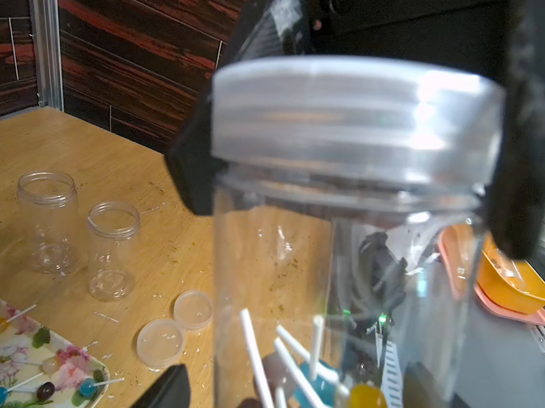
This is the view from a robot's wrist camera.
Is the lid @ (193, 307) found on the right side of the jaws from the camera's view? Format: JSON -> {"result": false}
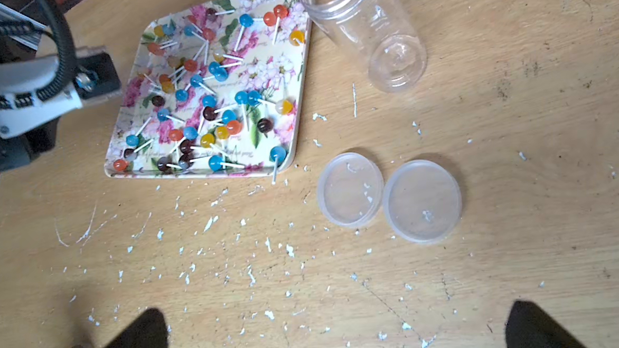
Is the lid @ (421, 190) found on the right side of the jaws from the camera's view? Format: JSON -> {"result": true}
